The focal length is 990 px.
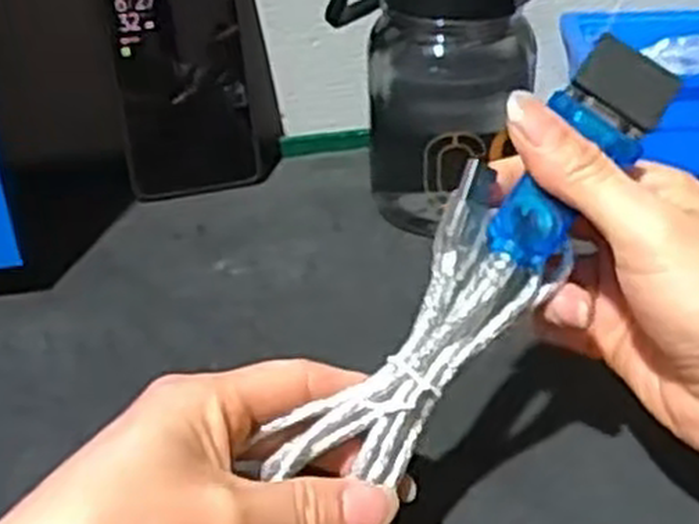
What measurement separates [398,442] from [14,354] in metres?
0.229

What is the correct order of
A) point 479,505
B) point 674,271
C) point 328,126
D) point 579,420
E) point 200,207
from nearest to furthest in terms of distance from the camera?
point 674,271
point 479,505
point 579,420
point 200,207
point 328,126

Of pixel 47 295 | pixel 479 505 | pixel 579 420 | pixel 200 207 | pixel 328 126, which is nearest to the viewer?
pixel 479 505

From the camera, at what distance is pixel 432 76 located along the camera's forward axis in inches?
20.00

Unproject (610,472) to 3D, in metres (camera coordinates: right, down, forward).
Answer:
(0.102, 0.082, 0.383)

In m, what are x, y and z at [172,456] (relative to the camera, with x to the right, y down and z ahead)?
(-0.050, 0.055, 0.281)

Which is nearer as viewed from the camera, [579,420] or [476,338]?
[476,338]

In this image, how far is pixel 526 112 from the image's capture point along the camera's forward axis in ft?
1.022

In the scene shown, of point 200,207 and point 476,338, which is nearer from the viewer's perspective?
point 476,338

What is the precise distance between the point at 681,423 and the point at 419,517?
10.5 centimetres

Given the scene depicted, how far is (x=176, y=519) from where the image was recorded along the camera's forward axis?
26.8cm

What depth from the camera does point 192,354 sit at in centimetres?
45.6

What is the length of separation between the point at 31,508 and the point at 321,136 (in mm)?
407

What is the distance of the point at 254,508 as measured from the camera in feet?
0.932

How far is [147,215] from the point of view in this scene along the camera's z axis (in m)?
0.567

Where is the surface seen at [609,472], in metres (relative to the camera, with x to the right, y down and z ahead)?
(0.101, 0.082, 0.383)

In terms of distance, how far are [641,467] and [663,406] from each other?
6.8 cm

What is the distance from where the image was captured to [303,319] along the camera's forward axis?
48.7 cm

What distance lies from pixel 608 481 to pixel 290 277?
0.204 metres

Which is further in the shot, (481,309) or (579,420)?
(579,420)

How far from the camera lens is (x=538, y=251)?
31.9 cm

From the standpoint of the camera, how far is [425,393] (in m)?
0.318
